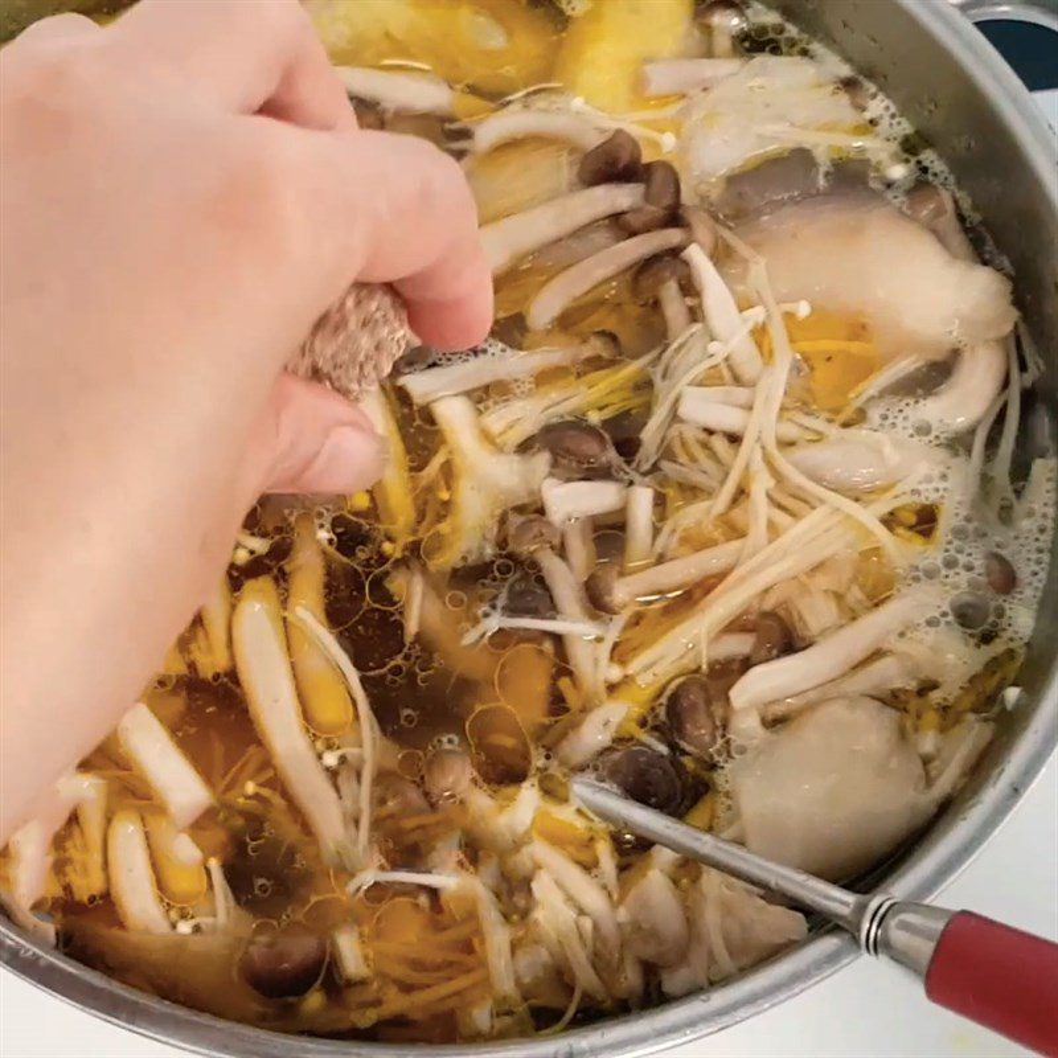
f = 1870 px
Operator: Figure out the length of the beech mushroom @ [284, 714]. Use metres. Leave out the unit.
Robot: 0.070
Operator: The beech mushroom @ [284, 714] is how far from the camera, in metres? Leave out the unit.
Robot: 0.454
